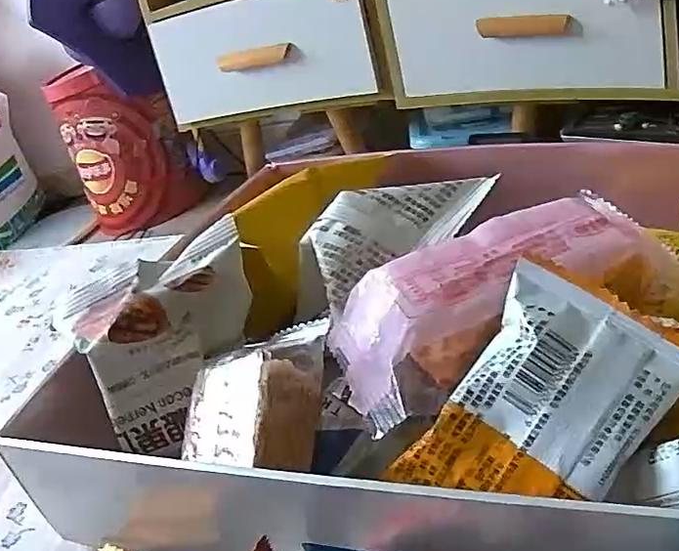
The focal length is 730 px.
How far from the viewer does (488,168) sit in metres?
0.304

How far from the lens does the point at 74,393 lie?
23.4 centimetres

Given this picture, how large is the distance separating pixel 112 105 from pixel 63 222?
0.415 metres

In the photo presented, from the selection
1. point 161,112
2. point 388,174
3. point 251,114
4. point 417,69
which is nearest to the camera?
point 388,174

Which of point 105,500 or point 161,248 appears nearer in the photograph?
point 105,500

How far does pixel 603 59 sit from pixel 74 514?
876 mm

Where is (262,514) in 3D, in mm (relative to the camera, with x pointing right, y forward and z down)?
(-19, 163, 55)

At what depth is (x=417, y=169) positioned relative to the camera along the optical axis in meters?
0.314

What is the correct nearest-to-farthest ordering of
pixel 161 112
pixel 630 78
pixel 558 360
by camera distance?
pixel 558 360, pixel 630 78, pixel 161 112

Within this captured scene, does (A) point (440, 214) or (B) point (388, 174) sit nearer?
(A) point (440, 214)

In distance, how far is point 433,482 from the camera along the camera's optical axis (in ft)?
0.543

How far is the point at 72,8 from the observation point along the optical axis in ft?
3.853

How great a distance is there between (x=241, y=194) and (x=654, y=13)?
2.365ft

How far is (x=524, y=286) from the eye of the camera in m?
0.171

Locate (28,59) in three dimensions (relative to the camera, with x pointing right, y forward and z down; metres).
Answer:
(-0.754, 1.600, -0.556)

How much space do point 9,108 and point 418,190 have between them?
1.557 meters

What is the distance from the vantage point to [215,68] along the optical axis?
1.111m

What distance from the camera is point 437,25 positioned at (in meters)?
0.952

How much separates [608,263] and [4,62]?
5.924 feet

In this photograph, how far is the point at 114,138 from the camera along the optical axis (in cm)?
133.6

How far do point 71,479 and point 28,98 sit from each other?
1.698 meters

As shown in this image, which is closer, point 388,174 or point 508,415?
point 508,415

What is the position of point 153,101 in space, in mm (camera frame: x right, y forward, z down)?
(-355, 1333, -342)
